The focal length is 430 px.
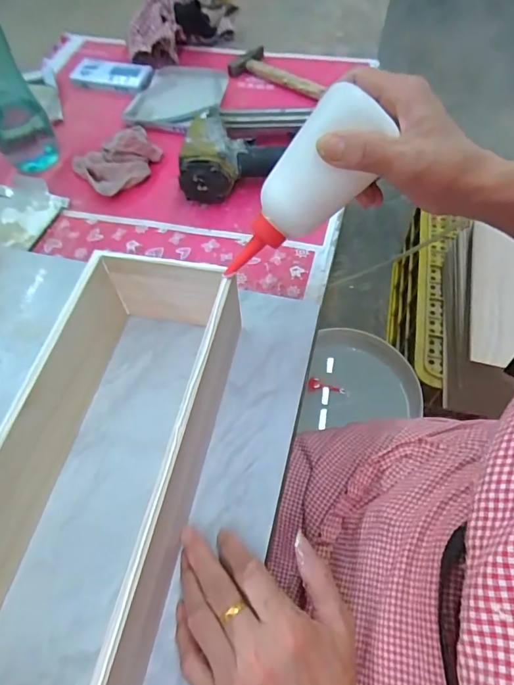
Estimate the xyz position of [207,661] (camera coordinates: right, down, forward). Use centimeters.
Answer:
(-3.1, 20.1, 27.4)

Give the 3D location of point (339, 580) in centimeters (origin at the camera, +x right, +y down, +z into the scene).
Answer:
(6.9, 19.8, 36.1)

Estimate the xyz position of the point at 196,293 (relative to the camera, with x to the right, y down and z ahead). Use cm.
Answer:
(-5.5, -4.4, 39.1)

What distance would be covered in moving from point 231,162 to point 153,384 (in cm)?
27.9

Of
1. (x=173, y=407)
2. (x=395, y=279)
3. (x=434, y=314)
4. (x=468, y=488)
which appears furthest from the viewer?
(x=395, y=279)

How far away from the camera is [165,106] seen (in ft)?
2.159

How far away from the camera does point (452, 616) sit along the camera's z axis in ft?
0.921

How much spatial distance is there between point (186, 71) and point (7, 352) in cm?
49.9

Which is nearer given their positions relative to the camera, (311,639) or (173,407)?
(311,639)

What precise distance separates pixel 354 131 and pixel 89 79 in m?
0.605

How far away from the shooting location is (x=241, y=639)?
0.269 meters

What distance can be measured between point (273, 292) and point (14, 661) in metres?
0.370

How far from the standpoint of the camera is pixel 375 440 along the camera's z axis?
440 mm

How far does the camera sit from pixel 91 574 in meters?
0.328

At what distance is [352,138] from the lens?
0.916 ft

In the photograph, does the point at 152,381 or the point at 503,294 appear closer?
the point at 152,381

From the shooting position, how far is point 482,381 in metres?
0.680

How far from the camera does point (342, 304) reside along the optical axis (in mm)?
1279

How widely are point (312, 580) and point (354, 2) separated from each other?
3.179 feet

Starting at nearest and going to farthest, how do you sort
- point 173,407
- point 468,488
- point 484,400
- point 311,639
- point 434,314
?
point 311,639, point 468,488, point 173,407, point 484,400, point 434,314

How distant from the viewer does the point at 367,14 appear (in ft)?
2.721

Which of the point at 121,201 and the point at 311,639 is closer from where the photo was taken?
the point at 311,639

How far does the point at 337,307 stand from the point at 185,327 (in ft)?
2.988
